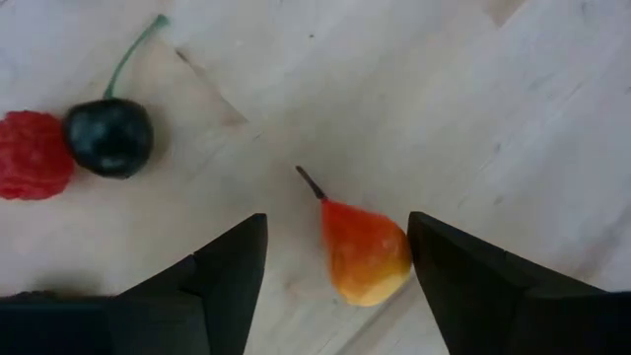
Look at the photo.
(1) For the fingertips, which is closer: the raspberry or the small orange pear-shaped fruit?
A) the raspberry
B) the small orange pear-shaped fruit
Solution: B
